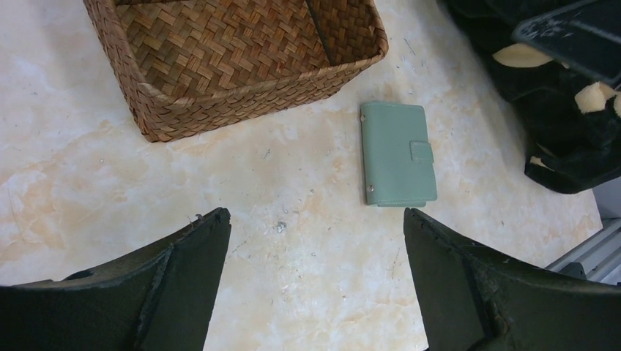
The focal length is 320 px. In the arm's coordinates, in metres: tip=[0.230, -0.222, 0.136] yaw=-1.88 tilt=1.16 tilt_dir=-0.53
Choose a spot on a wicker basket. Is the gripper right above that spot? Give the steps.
Wicker basket: pixel (220, 61)
Where the gripper would land: (245, 230)
Error right in the image ≈ -0.031 m
Error up in the image ≈ 0.138 m
Image right, in the arm's axes = (cos(yaw), sin(yaw)) = (cos(-1.88), sin(-1.88)) = (-0.304, -0.953)
Image up, in the arm's axes = (-sin(yaw), cos(yaw)) = (0.953, -0.304)
Move = error right · image right + error up · image up = -0.031 · (-0.304, -0.953) + 0.138 · (0.953, -0.304) = (0.141, -0.012) m
Target = tip + move = (0.230, -0.222) + (0.141, -0.012) = (0.371, -0.234) m
Length of the move = √(0.141² + (-0.012)²) = 0.142 m
Lined up (within 0.02 m)? 0.142 ≥ 0.02, so no
